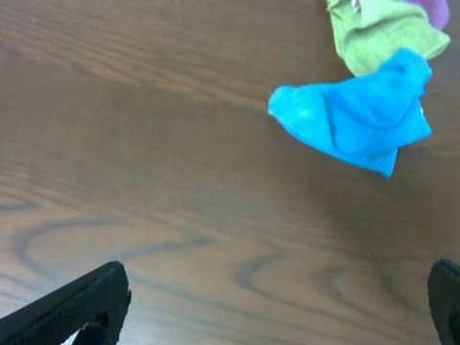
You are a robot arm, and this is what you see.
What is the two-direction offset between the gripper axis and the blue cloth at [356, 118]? 10.9 centimetres to the right, 3.8 centimetres down.
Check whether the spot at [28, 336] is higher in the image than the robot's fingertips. No.
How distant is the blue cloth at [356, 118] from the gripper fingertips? 35.9 centimetres.
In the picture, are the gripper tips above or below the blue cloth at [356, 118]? Below.
